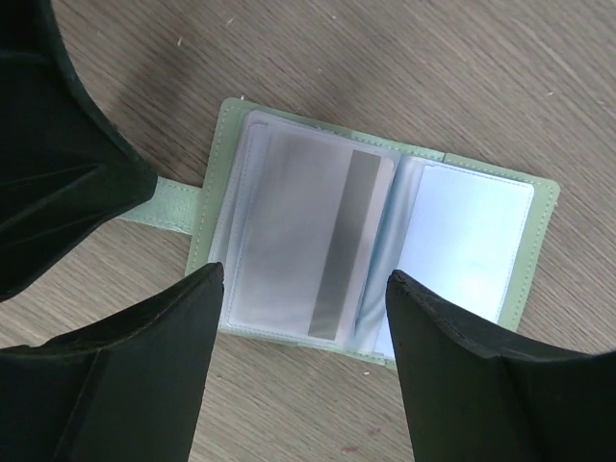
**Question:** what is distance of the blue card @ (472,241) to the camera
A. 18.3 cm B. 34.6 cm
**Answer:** A. 18.3 cm

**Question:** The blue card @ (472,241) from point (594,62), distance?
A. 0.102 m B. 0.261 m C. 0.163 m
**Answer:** A. 0.102 m

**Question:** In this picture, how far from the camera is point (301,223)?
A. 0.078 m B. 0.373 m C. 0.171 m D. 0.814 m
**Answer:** C. 0.171 m

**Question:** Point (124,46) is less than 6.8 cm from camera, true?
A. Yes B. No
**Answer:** B. No

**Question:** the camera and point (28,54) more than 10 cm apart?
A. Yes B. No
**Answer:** B. No

